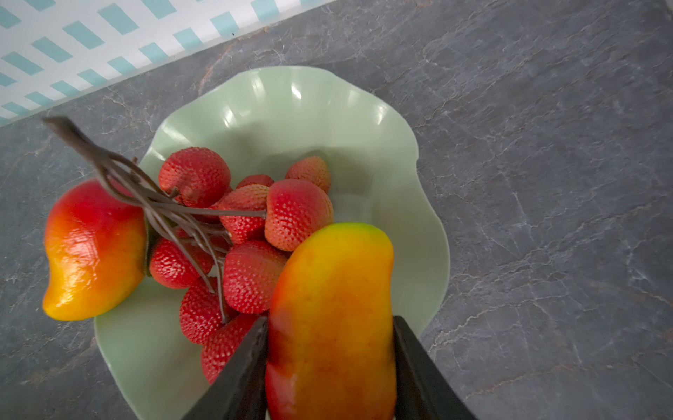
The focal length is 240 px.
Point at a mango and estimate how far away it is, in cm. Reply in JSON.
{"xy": [328, 261], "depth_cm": 8.5}
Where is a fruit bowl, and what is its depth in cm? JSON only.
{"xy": [291, 91], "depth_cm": 17.2}
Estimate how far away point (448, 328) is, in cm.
15.7
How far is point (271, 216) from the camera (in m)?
0.12
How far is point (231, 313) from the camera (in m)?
0.14
